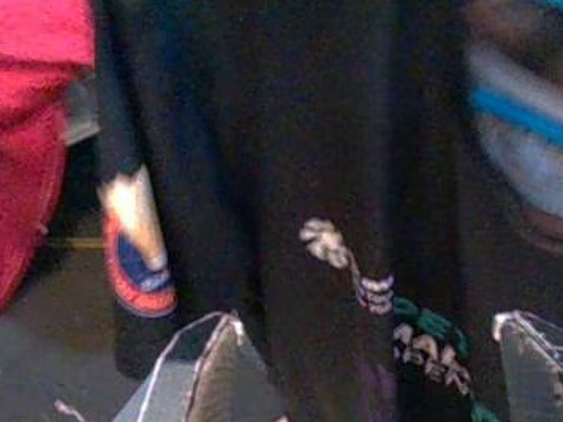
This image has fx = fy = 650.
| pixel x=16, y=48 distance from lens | 121.0 centimetres |
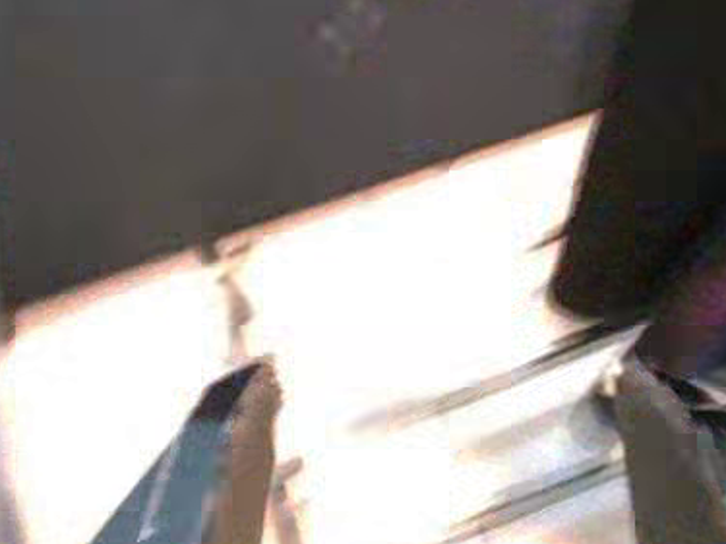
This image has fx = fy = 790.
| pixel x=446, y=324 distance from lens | 89.1 centimetres |
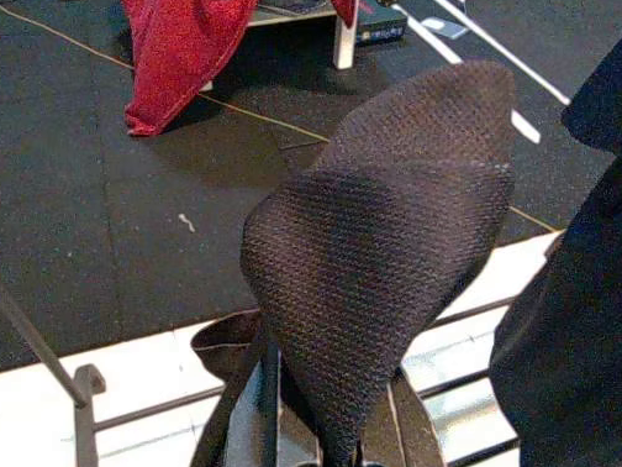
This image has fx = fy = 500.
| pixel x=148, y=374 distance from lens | 89.5 centimetres |
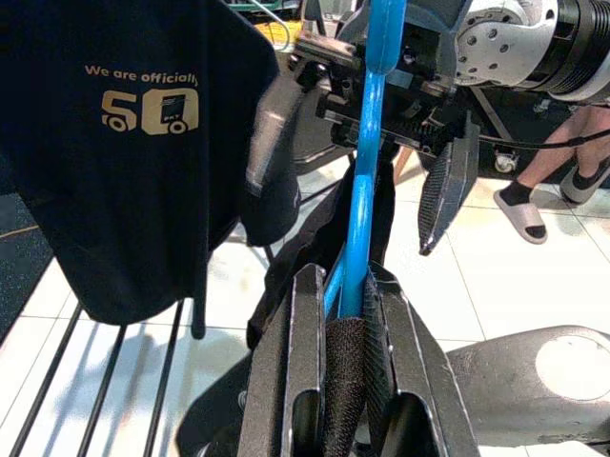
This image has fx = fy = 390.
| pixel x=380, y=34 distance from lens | 10.9 centimetres |
